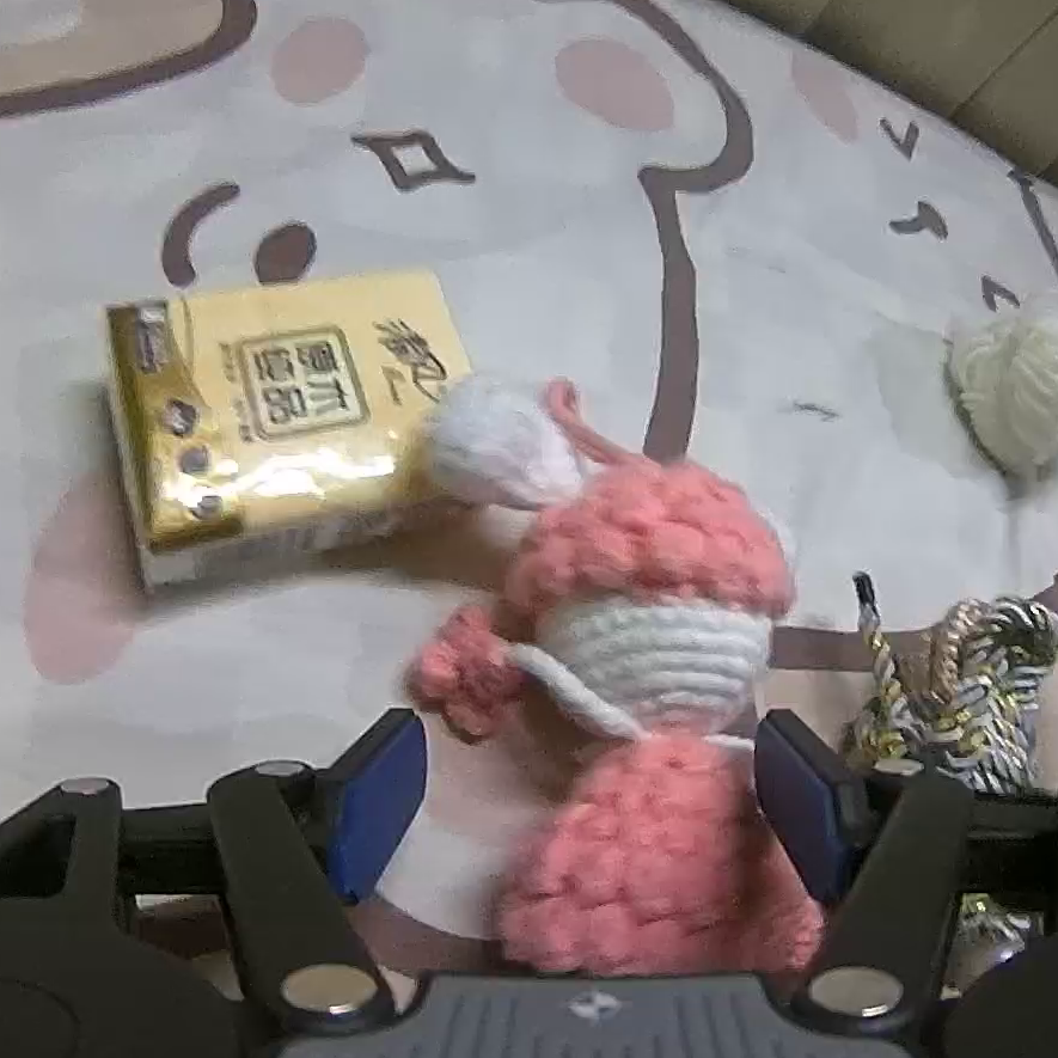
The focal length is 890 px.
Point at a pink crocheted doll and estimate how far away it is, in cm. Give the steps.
Position in the image: (650, 586)
Endpoints: (414, 692), (767, 661)
Span in the image = √((767 − 414)² + (692 − 661)²) = 354 px
Physical span ≈ 6.7 cm
Distance from the camera = focal length × physical span / span in the image = 890 × 6.7 / 354 = 16.8 cm
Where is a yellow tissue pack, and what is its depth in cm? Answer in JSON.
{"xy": [265, 413], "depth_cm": 15.4}
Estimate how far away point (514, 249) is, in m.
0.231
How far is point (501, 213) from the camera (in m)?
0.234
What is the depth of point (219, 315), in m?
0.157
